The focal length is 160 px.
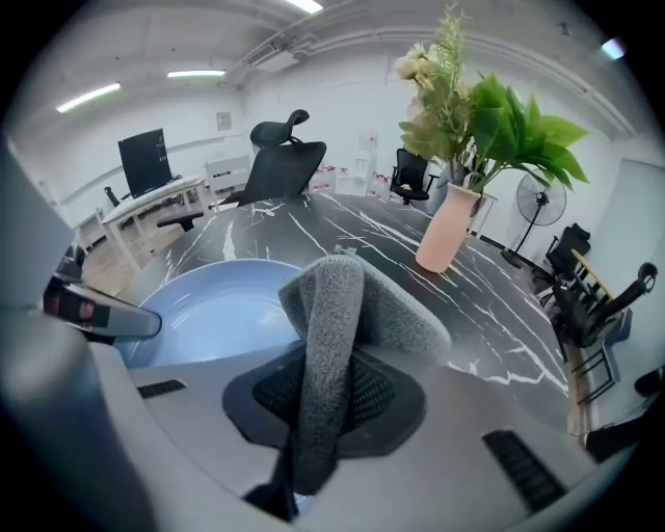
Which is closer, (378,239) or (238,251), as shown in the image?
(238,251)

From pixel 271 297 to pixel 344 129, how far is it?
128.99 inches

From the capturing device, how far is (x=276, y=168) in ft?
2.103

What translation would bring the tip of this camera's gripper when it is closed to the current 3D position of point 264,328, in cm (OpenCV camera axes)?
(-6.0, 1.1, 3.2)

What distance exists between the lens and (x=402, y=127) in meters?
0.169

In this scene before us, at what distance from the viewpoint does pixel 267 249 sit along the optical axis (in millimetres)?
246

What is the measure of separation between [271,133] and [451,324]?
89.5cm

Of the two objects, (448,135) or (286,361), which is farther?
(448,135)

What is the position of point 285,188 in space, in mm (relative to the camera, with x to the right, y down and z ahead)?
(-199, -312, 601)

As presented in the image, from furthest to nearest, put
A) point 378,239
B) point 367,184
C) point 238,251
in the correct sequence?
1. point 367,184
2. point 378,239
3. point 238,251

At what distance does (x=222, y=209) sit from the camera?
45.99 inches

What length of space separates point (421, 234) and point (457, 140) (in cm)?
21.7

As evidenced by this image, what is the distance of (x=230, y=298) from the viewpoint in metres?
0.158

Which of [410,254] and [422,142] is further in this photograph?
[410,254]

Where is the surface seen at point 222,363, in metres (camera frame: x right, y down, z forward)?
(-0.052, 0.047, 0.057)

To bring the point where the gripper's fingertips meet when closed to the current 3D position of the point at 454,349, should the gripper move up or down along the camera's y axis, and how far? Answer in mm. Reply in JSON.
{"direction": "down", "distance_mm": 41}

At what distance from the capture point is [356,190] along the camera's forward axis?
2610 millimetres

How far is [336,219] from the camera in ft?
1.153

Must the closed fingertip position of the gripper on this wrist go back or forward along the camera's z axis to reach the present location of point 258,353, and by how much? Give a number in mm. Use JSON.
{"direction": "back", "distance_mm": 33}

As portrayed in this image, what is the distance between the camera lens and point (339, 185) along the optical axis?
273.2 centimetres

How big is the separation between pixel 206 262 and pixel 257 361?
0.746ft

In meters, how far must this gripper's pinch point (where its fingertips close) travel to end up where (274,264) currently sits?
0.099

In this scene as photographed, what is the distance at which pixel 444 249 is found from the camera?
0.201 meters

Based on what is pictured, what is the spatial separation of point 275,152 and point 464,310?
2.995ft

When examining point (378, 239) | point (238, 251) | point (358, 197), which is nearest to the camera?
point (238, 251)

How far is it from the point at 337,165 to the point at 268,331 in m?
3.215

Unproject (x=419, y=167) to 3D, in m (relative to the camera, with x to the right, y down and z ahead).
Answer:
(1.278, -1.420, 1.939)
